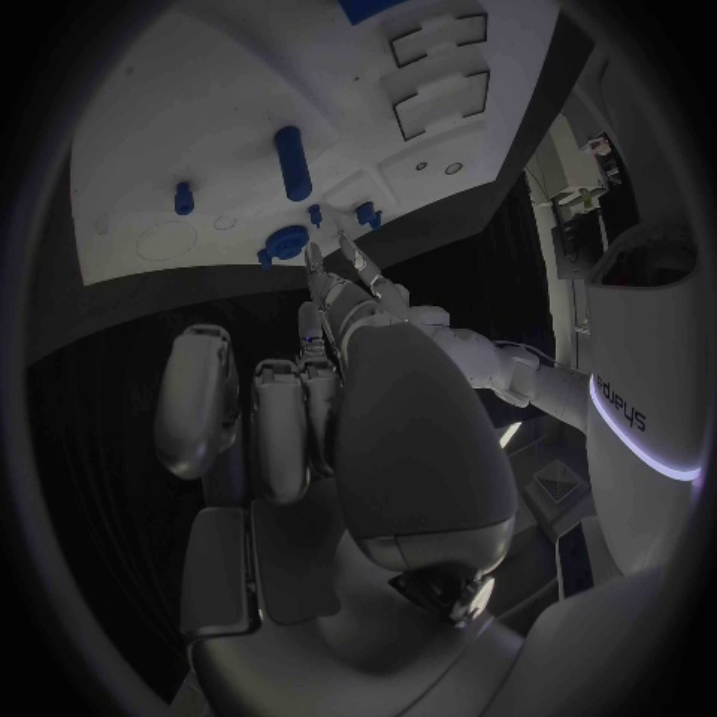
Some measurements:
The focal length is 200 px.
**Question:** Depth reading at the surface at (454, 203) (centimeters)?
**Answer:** 32.1

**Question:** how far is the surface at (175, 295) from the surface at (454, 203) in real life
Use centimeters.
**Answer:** 52.3

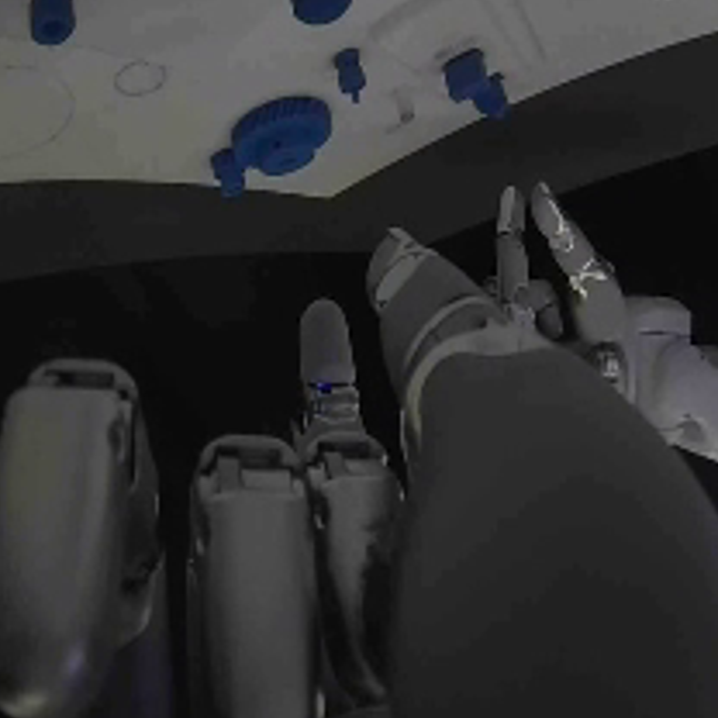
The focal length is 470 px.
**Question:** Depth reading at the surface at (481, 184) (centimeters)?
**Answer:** 57.6

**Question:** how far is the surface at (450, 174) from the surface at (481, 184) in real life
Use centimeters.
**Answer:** 9.5

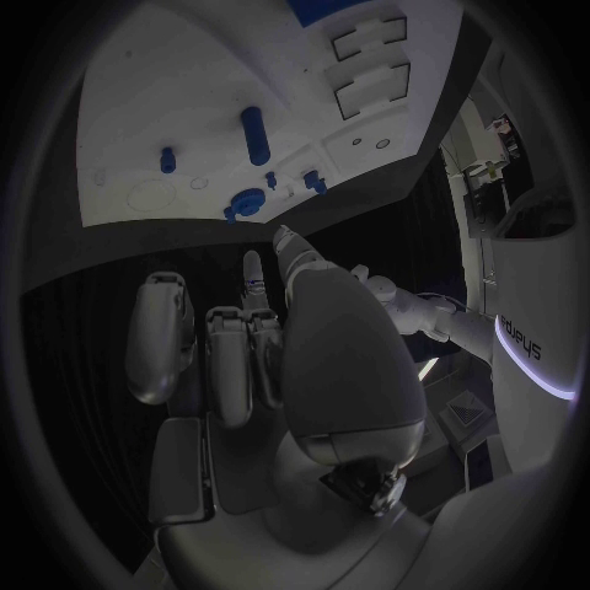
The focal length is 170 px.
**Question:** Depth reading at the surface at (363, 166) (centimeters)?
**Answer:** 26.5

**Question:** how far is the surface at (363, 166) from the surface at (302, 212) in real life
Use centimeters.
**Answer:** 22.7

